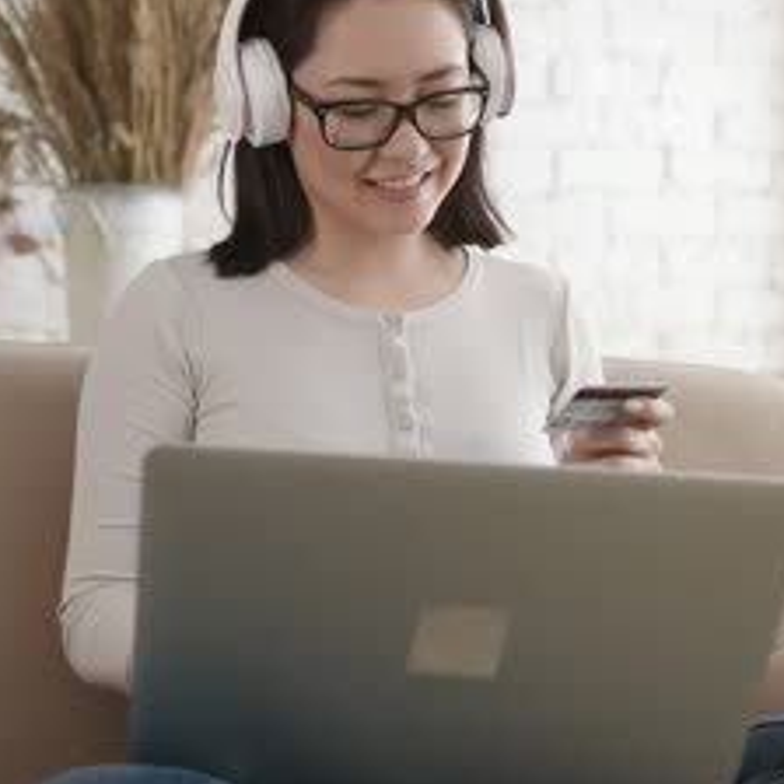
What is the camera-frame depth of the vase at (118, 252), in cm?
246.3
